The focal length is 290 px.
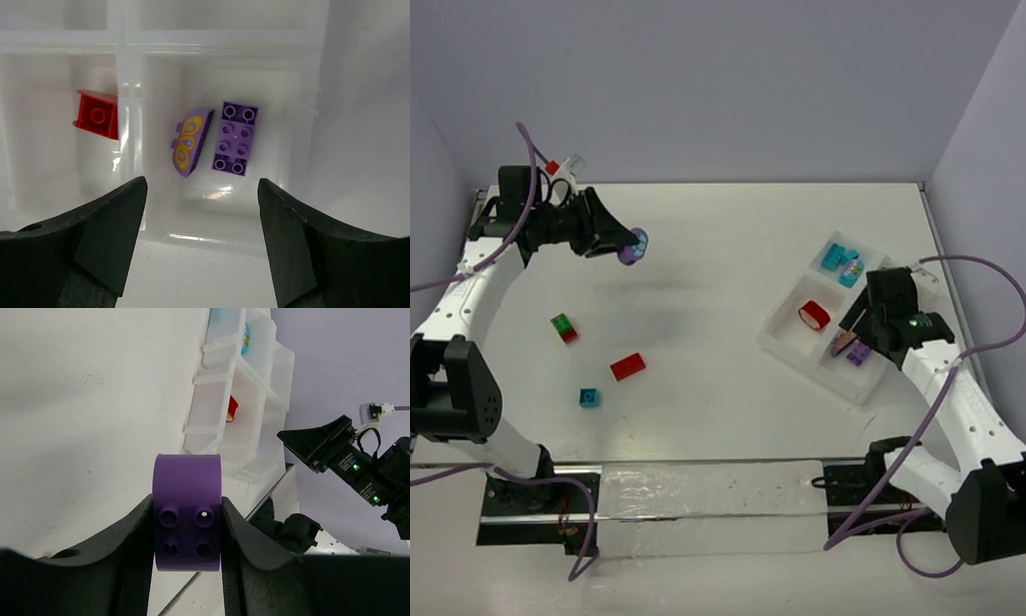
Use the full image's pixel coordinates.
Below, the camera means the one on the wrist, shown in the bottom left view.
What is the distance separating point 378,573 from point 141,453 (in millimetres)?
403

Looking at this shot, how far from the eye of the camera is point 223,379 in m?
0.46

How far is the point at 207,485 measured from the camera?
12.5 centimetres

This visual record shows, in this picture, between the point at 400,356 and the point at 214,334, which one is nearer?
the point at 214,334

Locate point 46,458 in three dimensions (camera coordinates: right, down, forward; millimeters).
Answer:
(-176, -4, 310)

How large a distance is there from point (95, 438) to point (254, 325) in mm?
412

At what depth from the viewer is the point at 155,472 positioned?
127 millimetres

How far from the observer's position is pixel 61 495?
32.7 centimetres

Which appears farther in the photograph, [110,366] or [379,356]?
[379,356]

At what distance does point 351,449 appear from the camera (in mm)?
475

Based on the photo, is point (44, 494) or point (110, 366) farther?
point (110, 366)

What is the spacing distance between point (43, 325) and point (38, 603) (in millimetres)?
338

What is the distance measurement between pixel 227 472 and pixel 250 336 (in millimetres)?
280

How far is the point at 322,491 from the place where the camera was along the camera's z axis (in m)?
0.90

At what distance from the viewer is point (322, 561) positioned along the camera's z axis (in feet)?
0.11

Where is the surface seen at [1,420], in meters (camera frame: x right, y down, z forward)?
(-0.200, -0.040, 0.274)

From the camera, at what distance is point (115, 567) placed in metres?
0.07
